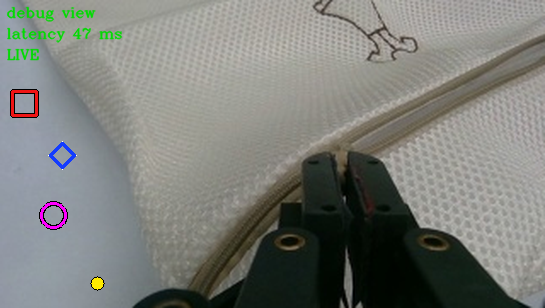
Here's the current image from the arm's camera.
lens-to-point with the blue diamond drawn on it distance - 210 mm.
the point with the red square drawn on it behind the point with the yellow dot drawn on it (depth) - 63 mm.
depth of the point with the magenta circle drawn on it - 188 mm.
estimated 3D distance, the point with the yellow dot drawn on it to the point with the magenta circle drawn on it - 44 mm.
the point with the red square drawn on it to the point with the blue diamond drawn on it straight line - 50 mm.
